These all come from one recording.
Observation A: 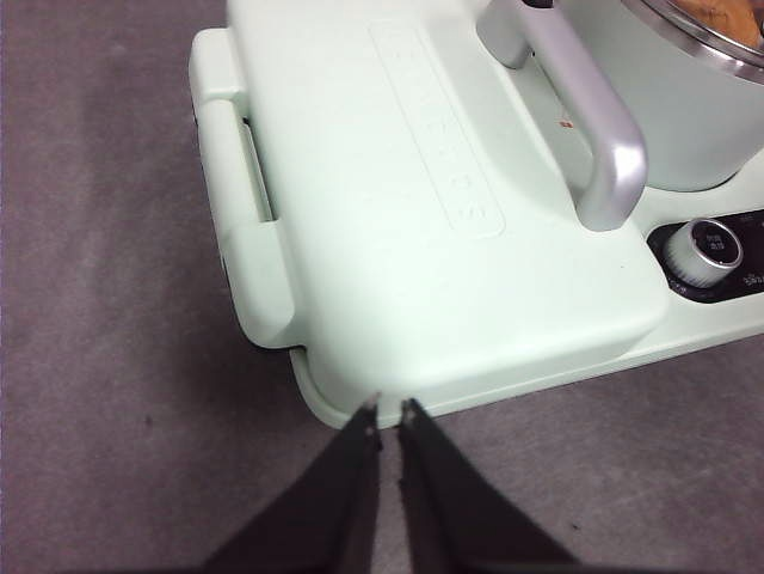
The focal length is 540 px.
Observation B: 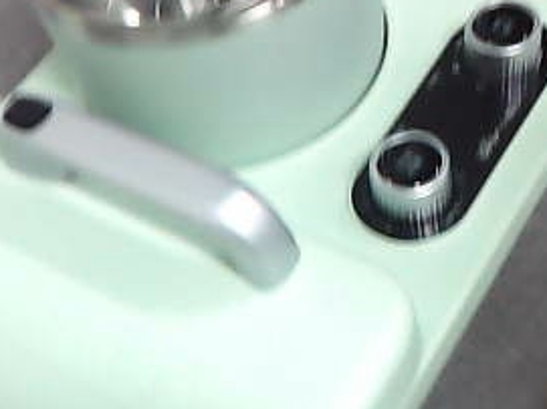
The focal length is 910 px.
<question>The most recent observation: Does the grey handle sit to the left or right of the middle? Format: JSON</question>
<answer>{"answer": "left"}</answer>
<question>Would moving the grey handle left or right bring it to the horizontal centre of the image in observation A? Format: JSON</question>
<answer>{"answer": "left"}</answer>
